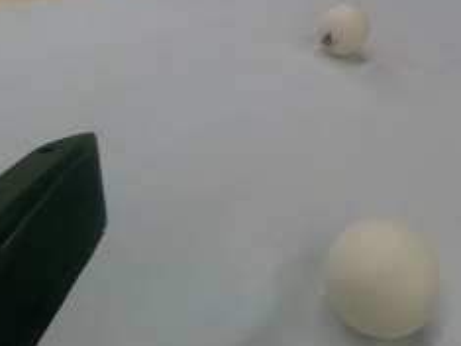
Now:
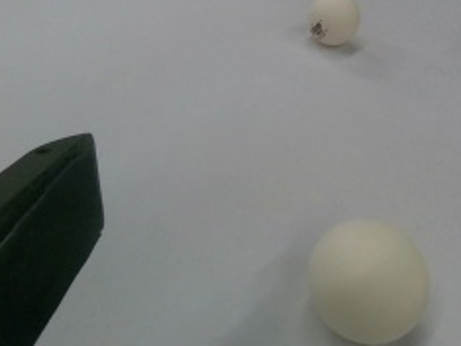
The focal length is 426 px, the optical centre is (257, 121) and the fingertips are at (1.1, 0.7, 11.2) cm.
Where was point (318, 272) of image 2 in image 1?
[334, 270]
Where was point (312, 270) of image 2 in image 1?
[328, 268]
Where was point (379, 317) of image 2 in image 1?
[394, 312]
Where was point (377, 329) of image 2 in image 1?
[392, 324]
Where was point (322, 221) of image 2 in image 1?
[334, 222]
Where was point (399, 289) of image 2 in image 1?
[412, 285]
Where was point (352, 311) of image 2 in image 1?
[367, 306]
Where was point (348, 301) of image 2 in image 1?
[363, 297]
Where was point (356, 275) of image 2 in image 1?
[371, 272]
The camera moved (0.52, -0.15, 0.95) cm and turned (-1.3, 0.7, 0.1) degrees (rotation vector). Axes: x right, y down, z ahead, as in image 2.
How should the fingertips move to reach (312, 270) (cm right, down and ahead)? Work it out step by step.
In image 1: (328, 268)
Lens distortion: small
Corrected for the turn = (328, 268) rotated by (1.3, -0.7, -0.1) degrees = (322, 257)
Parallax in y = 257 - 270 = -13 px
Pixels from centre = 257 - 121 = 136 px
Depth = (focal length * move down - pixels from centre * move ahead) / parallax = (426 * (-0.15) - 136 * 0.95) / (-13) = (-63.9 - 129.2) / (-13) = -193.1 / (-13) = 14.9 cm
Right of the camera = (x - centre x) * depth / focal length = (312 - 257) * 14.9 / 426 = 1.9 cm
Down from the camera = (y - centre y) * depth / focal length = (270 - 121) * 14.9 / 426 = 5.2 cm
From the fingertips = (right, down, depth) - fingertips = (1.9, 5.2, 14.9) - (1.1, 0.7, 11.2) = (0.8, 4.5, 3.7) cm
Between the fingers? no
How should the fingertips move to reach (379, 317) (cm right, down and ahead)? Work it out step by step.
In image 1: (394, 312)
Lens distortion: small
Corrected for the turn = (394, 312) rotated by (1.3, -0.7, -0.1) degrees = (387, 300)
Parallax in y = 300 - 317 = -17 px
Pixels from centre = 300 - 121 = 179 px
Depth = (focal length * move down - pixels from centre * move ahead) / parallax = (426 * (-0.15) - 179 * 0.95) / (-17) = (-63.9 - 170.05) / (-17) = -233.95 / (-17) = 13.8 cm
Right of the camera = (x - centre x) * depth / focal length = (379 - 257) * 13.8 / 426 = 4.0 cm
Down from the camera = (y - centre y) * depth / focal length = (317 - 121) * 13.8 / 426 = 6.3 cm
From the fingertips = (right, down, depth) - fingertips = (4.0, 6.3, 13.8) - (1.1, 0.7, 11.2) = (2.9, 5.6, 2.6) cm
Between the fingers? no
